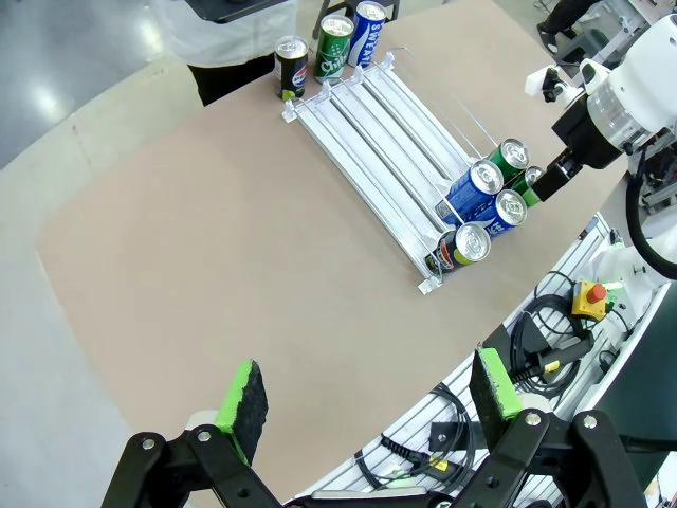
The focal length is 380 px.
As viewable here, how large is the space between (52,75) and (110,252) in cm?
179.3

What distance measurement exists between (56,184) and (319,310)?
1527 mm

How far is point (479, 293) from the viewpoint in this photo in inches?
23.85

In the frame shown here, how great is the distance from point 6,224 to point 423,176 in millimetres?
1788

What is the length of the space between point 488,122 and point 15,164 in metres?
1.984

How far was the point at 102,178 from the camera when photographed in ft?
1.803

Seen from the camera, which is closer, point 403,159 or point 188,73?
point 403,159

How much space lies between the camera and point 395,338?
0.567m

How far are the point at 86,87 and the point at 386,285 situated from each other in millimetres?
1843

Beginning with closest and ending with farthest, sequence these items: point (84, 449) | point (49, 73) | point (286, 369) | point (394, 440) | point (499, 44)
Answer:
1. point (286, 369)
2. point (394, 440)
3. point (499, 44)
4. point (84, 449)
5. point (49, 73)

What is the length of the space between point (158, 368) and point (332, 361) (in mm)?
259

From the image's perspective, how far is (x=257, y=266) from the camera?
0.560m

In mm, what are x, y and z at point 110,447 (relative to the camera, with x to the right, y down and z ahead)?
(-894, 744, 1193)

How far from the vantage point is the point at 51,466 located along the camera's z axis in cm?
110.8

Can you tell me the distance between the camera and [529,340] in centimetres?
74.3

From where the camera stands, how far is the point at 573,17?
1783 millimetres

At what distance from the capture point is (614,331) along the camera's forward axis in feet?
2.570

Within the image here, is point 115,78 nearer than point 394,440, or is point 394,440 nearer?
point 394,440

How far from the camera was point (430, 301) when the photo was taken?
59.0 centimetres

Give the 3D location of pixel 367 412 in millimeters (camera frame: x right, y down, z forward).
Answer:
(44, 228, 537)

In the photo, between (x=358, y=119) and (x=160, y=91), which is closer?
(x=358, y=119)

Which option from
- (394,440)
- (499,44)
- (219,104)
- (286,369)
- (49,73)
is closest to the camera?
(286,369)

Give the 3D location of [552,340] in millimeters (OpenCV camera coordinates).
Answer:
(487, 186, 762)
